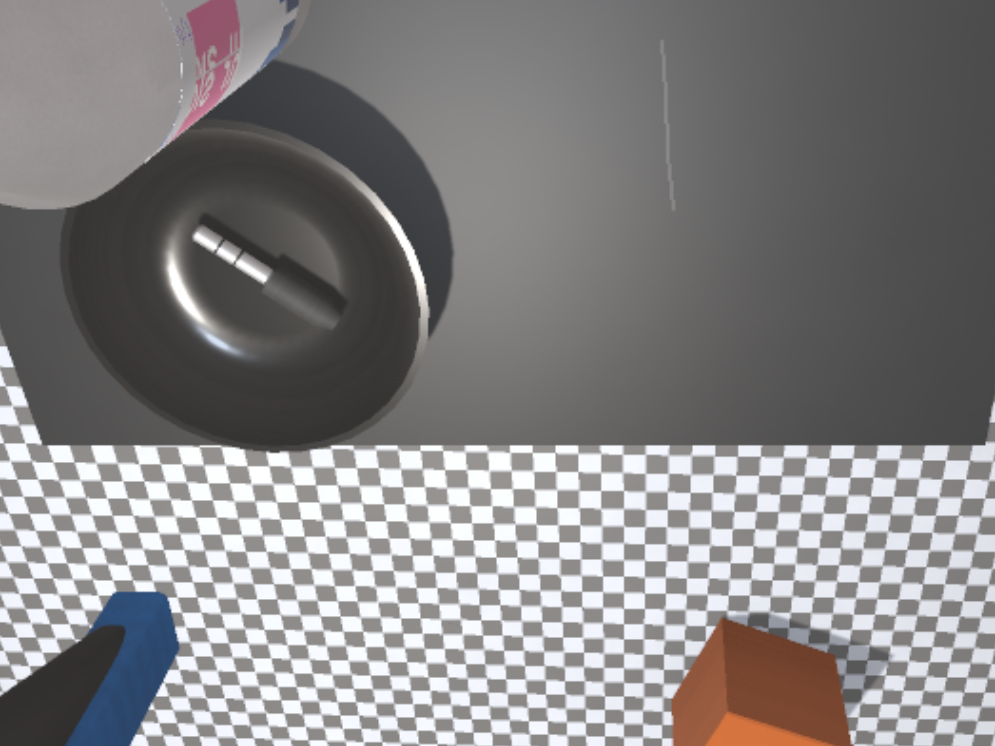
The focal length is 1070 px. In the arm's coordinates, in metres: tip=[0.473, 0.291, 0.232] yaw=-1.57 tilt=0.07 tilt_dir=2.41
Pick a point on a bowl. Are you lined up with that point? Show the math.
Bowl: at (219, 314)
Where the gripper would land: (646, 11)
Gap right in the picture ≈ -0.158 m
Gap up in the picture ≈ -0.112 m
Picture right, in the arm's axes = (cos(yaw), sin(yaw)) = (cos(-1.57), sin(-1.57)) = (0.001, -1.000)
Picture up, in the arm's axes = (-sin(yaw), cos(yaw)) = (1.000, 0.001)
Move = gap right · picture right + gap up · picture up = -0.158 · (0.001, -1.000) + (-0.112) · (1.000, 0.001) = (-0.112, 0.158) m
Goal = tip + move = (0.473, 0.291) + (-0.112, 0.158) = (0.361, 0.449) m
Distance to move = √((-0.112)² + 0.158²) = 0.194 m
Lined up (within 0.02 m)? 0.194 ≥ 0.02, so no
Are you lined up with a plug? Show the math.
Plug: at (276, 282)
Where the gripper would land: (646, 11)
Gap right in the picture ≈ -0.130 m
Gap up in the picture ≈ -0.093 m
Picture right, in the arm's axes = (cos(yaw), sin(yaw)) = (cos(-1.57), sin(-1.57)) = (0.001, -1.000)
Picture up, in the arm's axes = (-sin(yaw), cos(yaw)) = (1.000, 0.001)
Move = gap right · picture right + gap up · picture up = -0.130 · (0.001, -1.000) + (-0.093) · (1.000, 0.001) = (-0.093, 0.130) m
Goal = tip + move = (0.473, 0.291) + (-0.093, 0.130) = (0.380, 0.421) m
Distance to move = √((-0.093)² + 0.130²) = 0.160 m
Lined up (within 0.02 m)? 0.160 ≥ 0.02, so no
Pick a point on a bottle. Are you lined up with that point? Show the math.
Bottle: at (33, 63)
Where the gripper would land: (646, 11)
Gap right in the picture ≈ -0.120 m
Gap up in the picture ≈ 0.018 m, after correcting for the viewing angle (in raw pixels, the point is below the landing spot)
Picture right, in the arm's axes = (cos(yaw), sin(yaw)) = (cos(-1.57), sin(-1.57)) = (0.001, -1.000)
Picture up, in the arm's axes = (-sin(yaw), cos(yaw)) = (1.000, 0.001)
Move = gap right · picture right + gap up · picture up = -0.120 · (0.001, -1.000) + 0.018 · (1.000, 0.001) = (0.018, 0.120) m
Goal = tip + move = (0.473, 0.291) + (0.018, 0.120) = (0.491, 0.411) m
Distance to move = √(0.018² + 0.120²) = 0.121 m
Lined up (within 0.02 m)? 0.121 ≥ 0.02, so no
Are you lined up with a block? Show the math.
Block: at (758, 726)
Where the gripper would land: (646, 11)
Gap right in the picture ≈ 0.053 m
Gap up in the picture ≈ -0.265 m
Picture right, in the arm's axes = (cos(yaw), sin(yaw)) = (cos(-1.57), sin(-1.57)) = (0.001, -1.000)
Picture up, in the arm's axes = (-sin(yaw), cos(yaw)) = (1.000, 0.001)
Move = gap right · picture right + gap up · picture up = 0.053 · (0.001, -1.000) + (-0.265) · (1.000, 0.001) = (-0.265, -0.053) m
Goal = tip + move = (0.473, 0.291) + (-0.265, -0.053) = (0.208, 0.238) m
Distance to move = √((-0.265)² + (-0.053)²) = 0.270 m
Lined up (within 0.02 m)? 0.270 ≥ 0.02, so no
